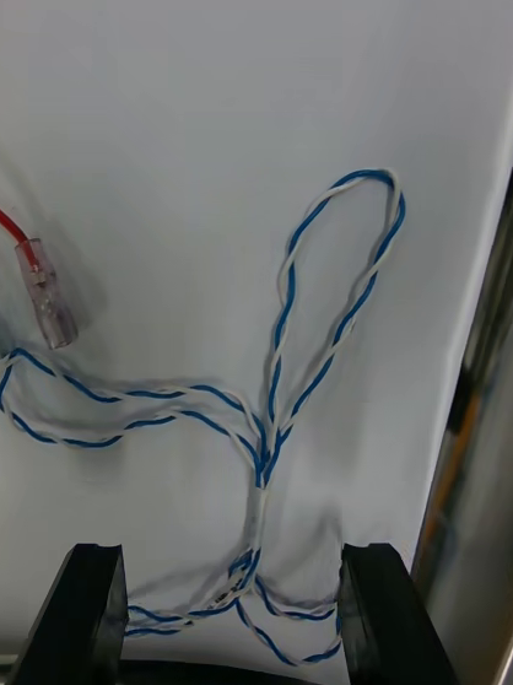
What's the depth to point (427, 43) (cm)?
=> It's 9 cm away.
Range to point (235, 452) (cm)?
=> That's 12 cm.
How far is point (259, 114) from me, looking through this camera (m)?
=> Depth: 0.09 m.
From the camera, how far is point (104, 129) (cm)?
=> 9 cm, roughly.
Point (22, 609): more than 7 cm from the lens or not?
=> yes
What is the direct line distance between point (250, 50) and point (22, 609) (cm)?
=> Straight line: 15 cm.
